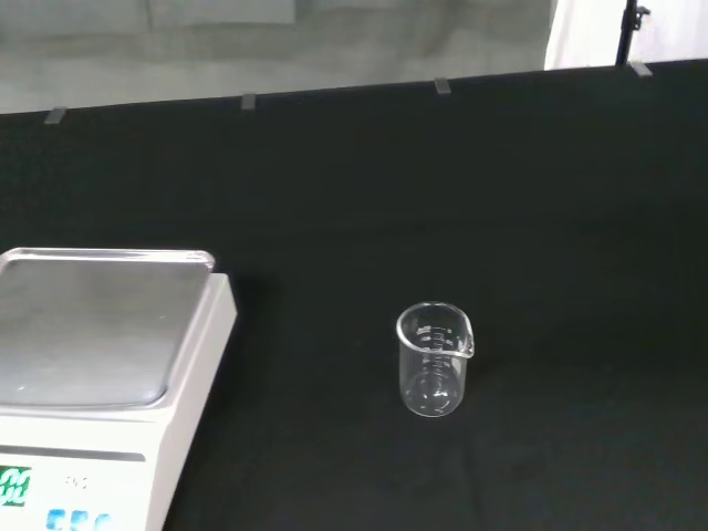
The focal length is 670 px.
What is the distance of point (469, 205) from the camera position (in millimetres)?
720

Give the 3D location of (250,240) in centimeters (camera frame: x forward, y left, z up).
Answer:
(69.0, 10.9, 2.7)

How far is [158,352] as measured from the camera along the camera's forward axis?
0.49m

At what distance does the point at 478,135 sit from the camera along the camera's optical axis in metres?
0.83

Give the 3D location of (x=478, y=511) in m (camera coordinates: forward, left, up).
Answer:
(0.456, -0.081, -0.164)

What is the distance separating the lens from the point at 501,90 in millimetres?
917

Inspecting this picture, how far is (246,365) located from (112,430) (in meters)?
0.13

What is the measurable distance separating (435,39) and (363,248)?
27.28 inches

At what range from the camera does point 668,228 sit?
67.7 cm

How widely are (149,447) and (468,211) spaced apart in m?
0.41

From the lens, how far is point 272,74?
1247 millimetres

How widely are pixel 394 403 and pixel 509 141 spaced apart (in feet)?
1.37

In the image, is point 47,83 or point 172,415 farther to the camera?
point 47,83

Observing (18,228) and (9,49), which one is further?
(9,49)

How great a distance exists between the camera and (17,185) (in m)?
0.79

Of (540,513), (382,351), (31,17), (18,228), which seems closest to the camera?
(540,513)

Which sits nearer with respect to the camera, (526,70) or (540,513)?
(540,513)

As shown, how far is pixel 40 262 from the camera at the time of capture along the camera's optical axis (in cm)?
56.7

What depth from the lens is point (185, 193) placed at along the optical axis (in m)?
0.76

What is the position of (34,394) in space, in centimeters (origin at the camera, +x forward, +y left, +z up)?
(46.8, 22.1, -8.8)

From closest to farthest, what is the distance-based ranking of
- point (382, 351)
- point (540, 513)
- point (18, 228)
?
point (540, 513), point (382, 351), point (18, 228)

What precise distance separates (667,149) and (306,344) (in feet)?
1.62

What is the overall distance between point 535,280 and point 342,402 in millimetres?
223
